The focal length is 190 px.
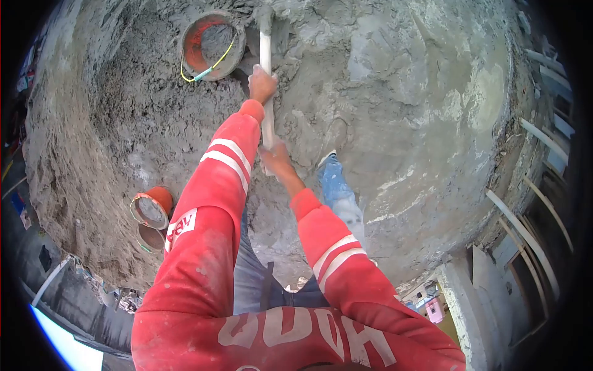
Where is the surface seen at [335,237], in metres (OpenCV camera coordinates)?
(0.082, 0.114, 0.345)

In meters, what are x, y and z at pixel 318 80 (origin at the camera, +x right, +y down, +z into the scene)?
(0.119, -0.458, 0.805)

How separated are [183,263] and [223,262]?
0.054m

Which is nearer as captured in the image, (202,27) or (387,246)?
(202,27)

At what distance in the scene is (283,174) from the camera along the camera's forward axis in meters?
0.447

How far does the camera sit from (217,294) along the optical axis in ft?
0.606

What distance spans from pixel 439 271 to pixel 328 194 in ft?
6.778

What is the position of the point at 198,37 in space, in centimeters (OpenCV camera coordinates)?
(-41.2, -61.4, 58.4)

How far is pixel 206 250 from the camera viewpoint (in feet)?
0.652

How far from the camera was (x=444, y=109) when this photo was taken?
0.826 meters

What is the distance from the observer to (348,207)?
57.4 centimetres

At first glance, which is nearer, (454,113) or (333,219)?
(333,219)

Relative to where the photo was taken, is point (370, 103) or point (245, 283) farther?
point (370, 103)

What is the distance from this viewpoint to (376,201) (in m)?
1.153

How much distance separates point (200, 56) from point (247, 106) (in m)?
0.574

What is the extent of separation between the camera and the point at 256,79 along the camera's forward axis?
453 millimetres

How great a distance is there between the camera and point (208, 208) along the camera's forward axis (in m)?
0.238

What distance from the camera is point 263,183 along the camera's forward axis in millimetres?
1062

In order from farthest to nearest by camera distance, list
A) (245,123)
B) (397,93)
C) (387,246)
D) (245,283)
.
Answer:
1. (387,246)
2. (397,93)
3. (245,283)
4. (245,123)

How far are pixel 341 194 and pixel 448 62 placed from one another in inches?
41.04

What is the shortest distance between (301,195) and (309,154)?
0.569 meters

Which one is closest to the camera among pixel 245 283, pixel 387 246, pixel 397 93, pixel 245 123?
pixel 245 123

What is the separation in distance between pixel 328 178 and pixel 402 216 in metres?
0.859
